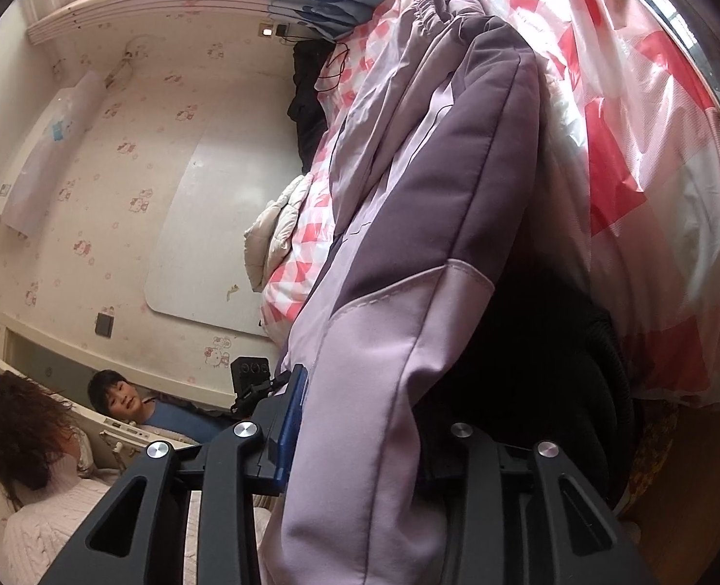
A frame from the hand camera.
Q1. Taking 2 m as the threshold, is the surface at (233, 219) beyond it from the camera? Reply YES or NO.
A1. NO.

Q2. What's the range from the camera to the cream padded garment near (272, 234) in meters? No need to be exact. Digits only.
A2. 0.82

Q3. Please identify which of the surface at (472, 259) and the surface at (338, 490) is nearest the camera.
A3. surface at (338, 490)

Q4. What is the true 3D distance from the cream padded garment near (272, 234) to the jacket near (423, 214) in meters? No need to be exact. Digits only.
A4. 0.80

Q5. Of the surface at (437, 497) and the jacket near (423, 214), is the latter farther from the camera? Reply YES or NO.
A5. YES.

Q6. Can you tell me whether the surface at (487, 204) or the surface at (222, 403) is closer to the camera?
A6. surface at (487, 204)

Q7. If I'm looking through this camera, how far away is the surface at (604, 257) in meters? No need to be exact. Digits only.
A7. 0.10

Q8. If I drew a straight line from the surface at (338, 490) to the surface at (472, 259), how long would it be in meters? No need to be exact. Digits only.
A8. 0.07

